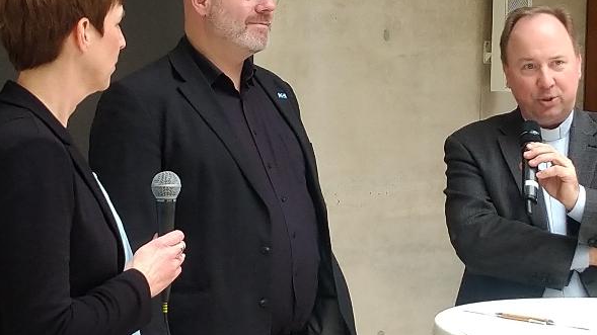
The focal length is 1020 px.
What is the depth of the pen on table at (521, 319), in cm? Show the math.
Endpoints: (495, 314), (554, 323)
Physical size ~ 13.1 cm
Size in pixels = sqrt((554 - 495)**2 + (323 - 314)**2) = 60 px
Depth = focal length * physical size / size in pixels = 1020 * 13.1 / 60 = 222.7 cm
